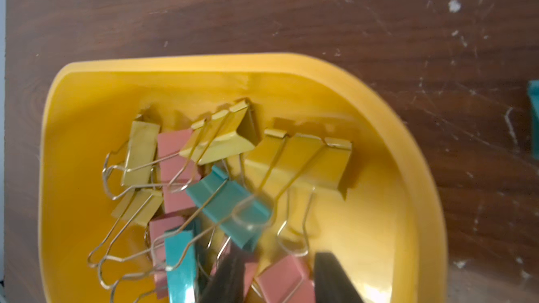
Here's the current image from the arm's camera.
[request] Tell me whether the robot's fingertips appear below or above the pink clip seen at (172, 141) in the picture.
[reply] Below.
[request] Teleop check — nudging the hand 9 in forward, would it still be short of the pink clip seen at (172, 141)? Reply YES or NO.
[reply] NO
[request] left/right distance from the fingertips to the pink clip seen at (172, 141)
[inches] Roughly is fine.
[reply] 3 in left.
